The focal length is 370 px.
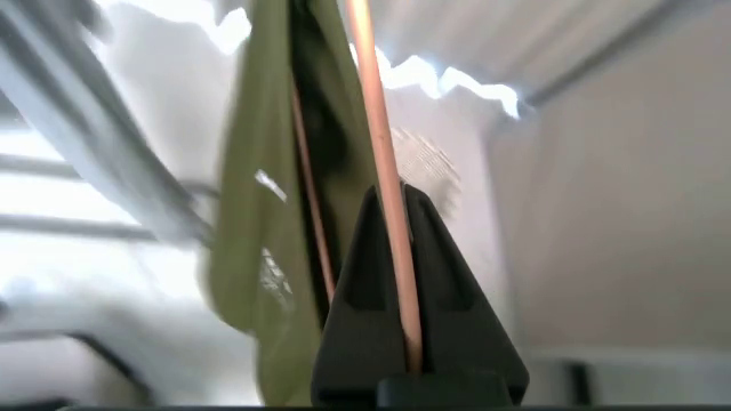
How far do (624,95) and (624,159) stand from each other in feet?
0.621

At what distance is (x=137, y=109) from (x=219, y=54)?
1.033 feet

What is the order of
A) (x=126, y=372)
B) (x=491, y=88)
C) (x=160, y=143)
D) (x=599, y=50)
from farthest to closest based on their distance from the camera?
(x=491, y=88)
(x=599, y=50)
(x=160, y=143)
(x=126, y=372)

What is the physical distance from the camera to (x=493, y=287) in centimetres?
132.2

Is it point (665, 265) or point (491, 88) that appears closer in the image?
point (665, 265)

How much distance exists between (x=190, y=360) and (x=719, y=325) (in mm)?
1207

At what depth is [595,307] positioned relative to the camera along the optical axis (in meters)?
1.023

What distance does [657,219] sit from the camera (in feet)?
2.982

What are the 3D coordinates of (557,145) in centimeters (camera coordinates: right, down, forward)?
(64.5, -19.8, 121.9)

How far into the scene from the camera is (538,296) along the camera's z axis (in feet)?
3.946

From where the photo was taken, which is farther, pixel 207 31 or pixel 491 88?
pixel 491 88

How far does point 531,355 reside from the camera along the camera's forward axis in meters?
1.213

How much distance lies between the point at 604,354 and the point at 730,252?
39.5cm

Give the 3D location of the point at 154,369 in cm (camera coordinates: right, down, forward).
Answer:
(-51.0, 40.1, 89.0)

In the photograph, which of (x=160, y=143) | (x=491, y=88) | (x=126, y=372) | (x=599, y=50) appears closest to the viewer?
(x=126, y=372)

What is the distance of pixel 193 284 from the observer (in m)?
0.971

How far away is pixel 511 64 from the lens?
144.5cm

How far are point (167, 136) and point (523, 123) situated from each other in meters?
1.216

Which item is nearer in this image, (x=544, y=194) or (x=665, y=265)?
(x=665, y=265)

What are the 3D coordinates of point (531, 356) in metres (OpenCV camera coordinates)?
(0.558, 0.504, 1.215)

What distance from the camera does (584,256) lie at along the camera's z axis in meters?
1.075

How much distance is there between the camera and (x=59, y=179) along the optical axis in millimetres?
936

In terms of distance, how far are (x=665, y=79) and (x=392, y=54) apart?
0.871 meters
